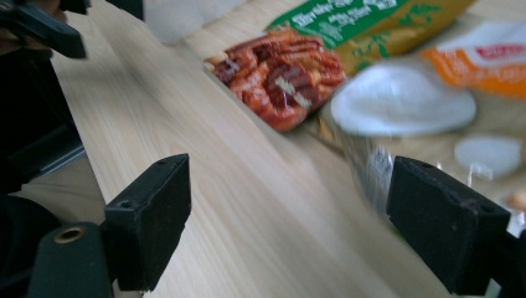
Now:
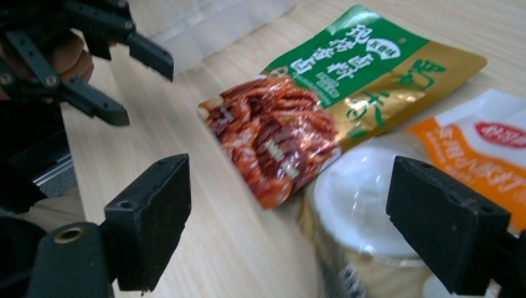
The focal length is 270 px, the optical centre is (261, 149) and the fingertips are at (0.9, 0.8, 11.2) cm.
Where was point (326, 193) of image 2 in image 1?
[343, 104]
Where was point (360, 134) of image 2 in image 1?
[367, 65]
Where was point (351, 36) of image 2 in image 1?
out of view
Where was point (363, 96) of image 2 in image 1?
[366, 37]
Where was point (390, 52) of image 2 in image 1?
[387, 3]
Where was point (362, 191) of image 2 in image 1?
[380, 97]
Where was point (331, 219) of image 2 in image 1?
[352, 120]
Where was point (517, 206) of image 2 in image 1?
out of view
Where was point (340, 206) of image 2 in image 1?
[360, 110]
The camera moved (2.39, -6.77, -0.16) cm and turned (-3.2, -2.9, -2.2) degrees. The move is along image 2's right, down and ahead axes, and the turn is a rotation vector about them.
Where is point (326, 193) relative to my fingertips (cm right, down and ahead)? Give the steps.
In image 1: (343, 104)
Lens distortion: small
Without the rotation = (343, 104) rotated by (3.2, 2.9, 2.2) degrees = (361, 91)
Disparity in y = 91 − 193 = -102 px
Pixels from centre = 91 − 149 = -58 px
Depth = (focal length × move down − pixels from centre × move ahead) ÷ disparity = (270 × (-6.77) − (-58) × (-0.16)) ÷ (-102) = (-1827.9 − 9.28) ÷ (-102) = -1837.18 ÷ (-102) = 18.0 cm
Right of the camera = (x − centre x) × depth ÷ focal length = (326 − 261) × 18.0 ÷ 270 = 4.3 cm
Down from the camera = (y − centre y) × depth ÷ focal length = (193 − 149) × 18.0 ÷ 270 = 2.9 cm
Offset = (right, down, depth) − fingertips = (4.3, 2.9, 18.0) − (0.9, 0.8, 11.2) = (3.4, 2.1, 6.8) cm
Between the fingers? no
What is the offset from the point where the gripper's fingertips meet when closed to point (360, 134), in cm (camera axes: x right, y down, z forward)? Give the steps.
In image 1: (367, 65)
Lens distortion: small
Without the rotation = (367, 65) rotated by (3.2, 2.9, 2.2) degrees = (389, 51)
Disparity in y = 51 − 134 = -83 px
Pixels from centre = 51 − 149 = -98 px
Depth = (focal length × move down − pixels from centre × move ahead) ÷ disparity = (270 × (-6.77) − (-98) × (-0.16)) ÷ (-83) = (-1827.9 − 15.68) ÷ (-83) = -1843.58 ÷ (-83) = 22.2 cm
Right of the camera = (x − centre x) × depth ÷ focal length = (360 − 261) × 22.2 ÷ 270 = 8.1 cm
Down from the camera = (y − centre y) × depth ÷ focal length = (134 − 149) × 22.2 ÷ 270 = -1.2 cm
Offset = (right, down, depth) − fingertips = (8.1, -1.2, 22.2) − (0.9, 0.8, 11.2) = (7.2, -2.0, 11.0) cm
Between the fingers? no
